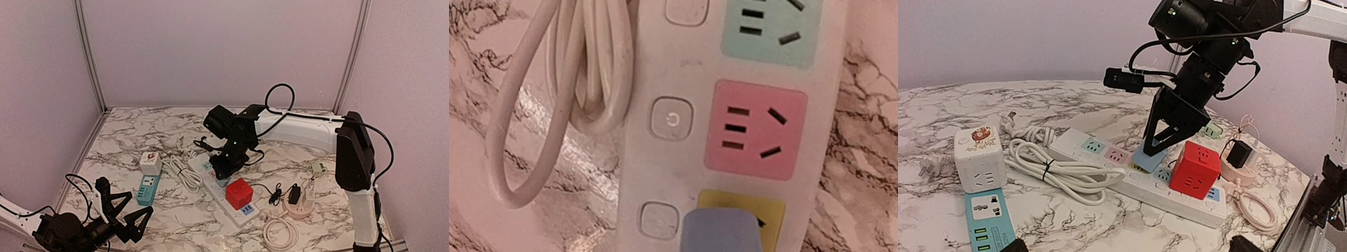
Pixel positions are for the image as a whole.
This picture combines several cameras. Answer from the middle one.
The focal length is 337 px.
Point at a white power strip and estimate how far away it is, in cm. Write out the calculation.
Pixel: (654, 39)
Endpoints: (633, 93), (831, 117)
Apparent span = sqrt((831 - 633)^2 + (117 - 93)^2) = 199 px
Real span: about 7.4 cm
Depth = focal length * real span / apparent span = 337 * 7.4 / 199 = 12.5 cm
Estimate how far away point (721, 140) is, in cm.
12.2
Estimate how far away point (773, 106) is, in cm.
11.9
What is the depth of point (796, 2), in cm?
11.1
